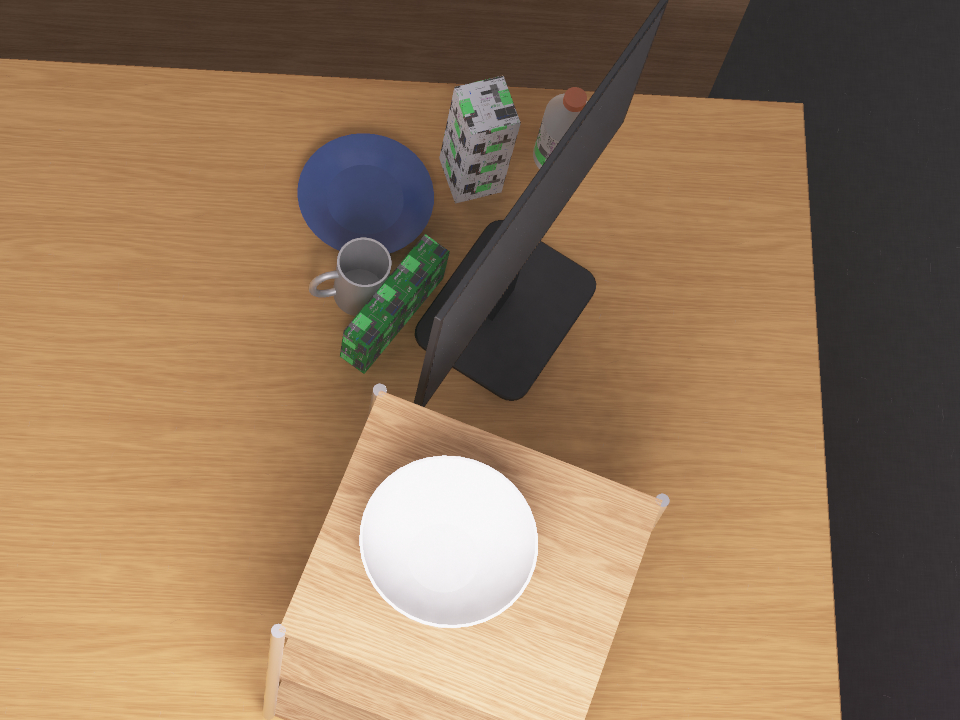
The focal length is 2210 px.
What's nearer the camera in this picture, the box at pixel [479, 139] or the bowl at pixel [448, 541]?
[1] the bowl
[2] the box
[1] the bowl
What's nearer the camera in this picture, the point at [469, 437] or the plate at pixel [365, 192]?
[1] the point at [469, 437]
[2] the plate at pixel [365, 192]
[1] the point at [469, 437]
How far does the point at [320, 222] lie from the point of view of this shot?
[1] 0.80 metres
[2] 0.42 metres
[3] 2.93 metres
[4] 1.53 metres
[3] 2.93 metres
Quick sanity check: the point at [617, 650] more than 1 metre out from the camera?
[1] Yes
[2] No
[1] Yes
